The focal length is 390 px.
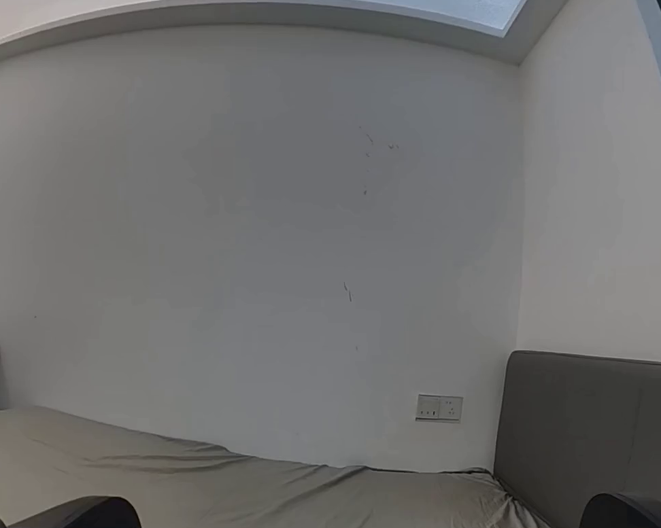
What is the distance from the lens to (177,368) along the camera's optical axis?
137.5 centimetres

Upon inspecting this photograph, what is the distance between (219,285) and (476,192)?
1.076 m

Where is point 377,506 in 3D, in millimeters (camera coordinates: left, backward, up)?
(-126, -967, -703)

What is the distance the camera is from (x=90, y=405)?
53.11 inches

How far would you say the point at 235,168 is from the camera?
1.509 m

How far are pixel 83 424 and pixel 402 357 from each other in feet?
4.271

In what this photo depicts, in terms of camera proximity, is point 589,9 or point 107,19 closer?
point 589,9

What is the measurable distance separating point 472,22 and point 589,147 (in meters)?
0.879

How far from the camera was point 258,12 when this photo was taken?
155.8 centimetres

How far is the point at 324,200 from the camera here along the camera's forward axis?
4.863 feet

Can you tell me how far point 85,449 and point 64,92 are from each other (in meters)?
1.714

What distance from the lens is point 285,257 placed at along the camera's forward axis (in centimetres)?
144.4

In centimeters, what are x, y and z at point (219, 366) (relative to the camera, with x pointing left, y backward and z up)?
(41.9, -137.6, -37.5)

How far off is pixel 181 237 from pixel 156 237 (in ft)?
0.357

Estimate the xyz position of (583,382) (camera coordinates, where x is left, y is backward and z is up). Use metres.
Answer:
(-0.655, -0.821, -0.296)

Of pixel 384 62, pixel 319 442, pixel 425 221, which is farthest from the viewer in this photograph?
pixel 384 62

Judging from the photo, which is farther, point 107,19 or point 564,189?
point 107,19

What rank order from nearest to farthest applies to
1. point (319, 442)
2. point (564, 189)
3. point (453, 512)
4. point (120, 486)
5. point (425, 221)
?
point (120, 486)
point (453, 512)
point (564, 189)
point (319, 442)
point (425, 221)

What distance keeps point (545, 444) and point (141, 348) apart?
147.2 centimetres

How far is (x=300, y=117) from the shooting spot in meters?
1.546

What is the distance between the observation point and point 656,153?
70.9cm

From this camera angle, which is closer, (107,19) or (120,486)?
(120,486)

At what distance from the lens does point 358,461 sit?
1.308m
